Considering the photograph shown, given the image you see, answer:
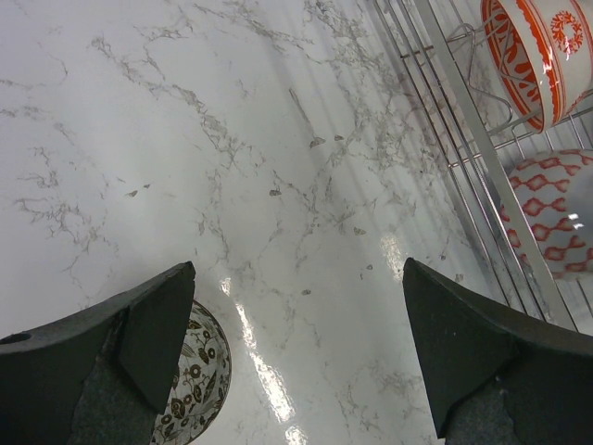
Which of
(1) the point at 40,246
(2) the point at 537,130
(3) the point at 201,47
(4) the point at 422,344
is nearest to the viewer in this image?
(4) the point at 422,344

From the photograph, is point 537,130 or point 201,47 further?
point 201,47

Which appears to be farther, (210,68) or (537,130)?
(210,68)

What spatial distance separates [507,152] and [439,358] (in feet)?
1.029

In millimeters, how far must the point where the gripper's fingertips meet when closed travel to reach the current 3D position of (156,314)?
59

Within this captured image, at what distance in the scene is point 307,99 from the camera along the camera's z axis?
34.3 cm

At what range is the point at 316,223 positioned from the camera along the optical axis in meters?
0.333

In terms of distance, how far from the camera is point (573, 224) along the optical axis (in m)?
0.269

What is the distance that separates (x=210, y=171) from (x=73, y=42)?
173 millimetres

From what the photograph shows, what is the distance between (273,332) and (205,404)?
0.261ft

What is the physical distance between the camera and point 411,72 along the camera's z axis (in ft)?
1.161

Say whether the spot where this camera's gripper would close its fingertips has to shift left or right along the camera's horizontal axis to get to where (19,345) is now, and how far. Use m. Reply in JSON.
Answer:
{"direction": "left", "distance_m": 0.052}

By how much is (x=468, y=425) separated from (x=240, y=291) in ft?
0.823

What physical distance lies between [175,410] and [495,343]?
0.920 ft

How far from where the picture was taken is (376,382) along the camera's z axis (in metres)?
0.326

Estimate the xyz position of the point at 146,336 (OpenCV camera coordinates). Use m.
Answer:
(-0.045, 0.033, 0.104)

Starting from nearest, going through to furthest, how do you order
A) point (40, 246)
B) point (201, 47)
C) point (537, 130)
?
point (537, 130), point (40, 246), point (201, 47)

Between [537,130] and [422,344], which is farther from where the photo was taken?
[537,130]

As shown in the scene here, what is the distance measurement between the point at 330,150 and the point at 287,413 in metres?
0.239

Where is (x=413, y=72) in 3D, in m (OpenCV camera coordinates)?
(0.109, -0.148, 0.354)

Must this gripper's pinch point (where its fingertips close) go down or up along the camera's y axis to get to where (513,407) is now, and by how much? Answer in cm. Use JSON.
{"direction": "down", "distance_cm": 1.8}

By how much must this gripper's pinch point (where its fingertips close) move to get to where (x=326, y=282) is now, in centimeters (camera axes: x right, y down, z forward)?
(2.4, 3.4, 18.0)

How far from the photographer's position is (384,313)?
33.2 cm

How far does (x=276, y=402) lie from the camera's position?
12.49 inches

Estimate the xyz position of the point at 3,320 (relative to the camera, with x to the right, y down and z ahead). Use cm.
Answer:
(-25.2, 8.1, 30.4)

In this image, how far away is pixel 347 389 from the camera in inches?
12.73

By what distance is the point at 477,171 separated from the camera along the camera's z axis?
0.329 metres
